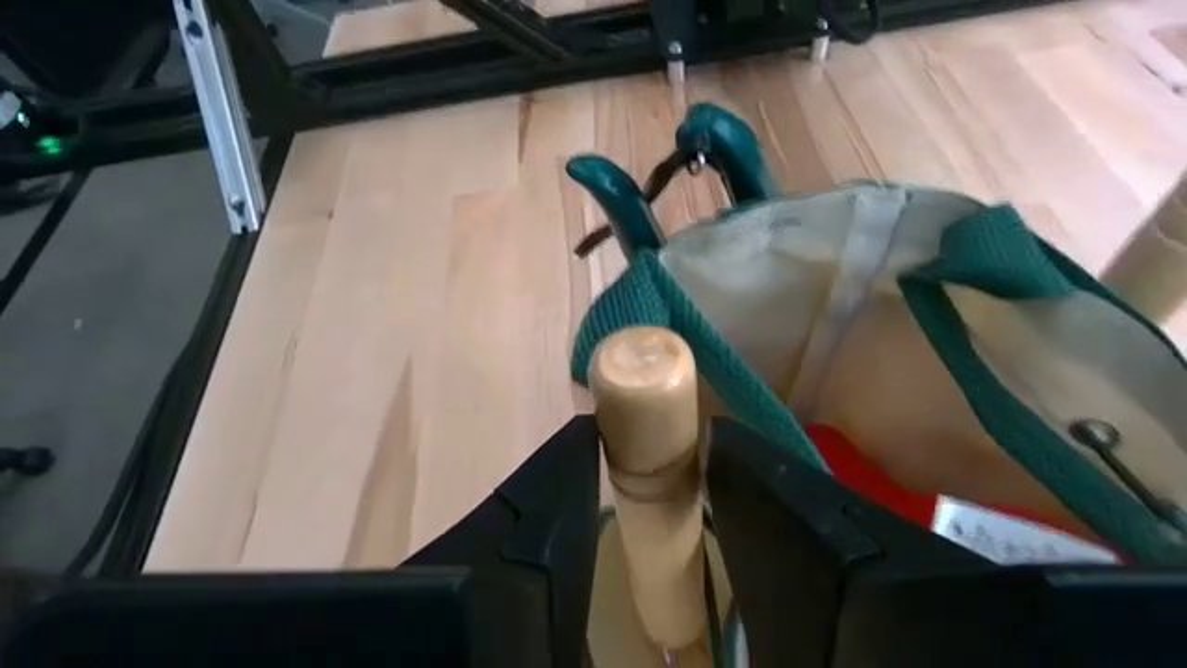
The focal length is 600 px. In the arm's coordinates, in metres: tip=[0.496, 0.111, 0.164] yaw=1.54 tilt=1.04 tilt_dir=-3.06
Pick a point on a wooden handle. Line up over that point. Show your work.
Wooden handle: pixel (640, 364)
Where the gripper would land: (664, 437)
Gap right in the image ≈ -0.001 m
Gap up in the image ≈ 0.003 m
Image right, in the arm's axes = (cos(yaw), sin(yaw)) = (cos(1.54), sin(1.54)) = (0.031, 1.000)
Image up, in the arm's axes = (-sin(yaw), cos(yaw)) = (-1.000, 0.031)
Move = gap right × image right + gap up × image up = -0.001 × (0.031, 1.000) + 0.003 × (-1.000, 0.031) = (-0.003, -0.001) m
Target = tip + move = (0.496, 0.111) + (-0.003, -0.001) = (0.493, 0.110) m
Length of the move = √((-0.003)² + (-0.001)²) = 0.003 m
Already lined up (within 0.02 m)? 0.003 < 0.02, so yes
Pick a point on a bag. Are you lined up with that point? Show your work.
Bag: pixel (880, 314)
Where the gripper would land: (664, 437)
Gap right in the image ≈ 0.065 m
Gap up in the image ≈ 0.066 m
Image right, in the arm's axes = (cos(yaw), sin(yaw)) = (cos(1.54), sin(1.54)) = (0.031, 1.000)
Image up, in the arm's axes = (-sin(yaw), cos(yaw)) = (-1.000, 0.031)
Move = gap right × image right + gap up × image up = 0.065 × (0.031, 1.000) + 0.066 × (-1.000, 0.031) = (-0.064, 0.067) m
Target = tip + move = (0.496, 0.111) + (-0.064, 0.067) = (0.432, 0.178) m
Length of the move = √((-0.064)² + 0.067²) = 0.093 m
Lined up (within 0.02 m)? 0.093 ≥ 0.02, so no
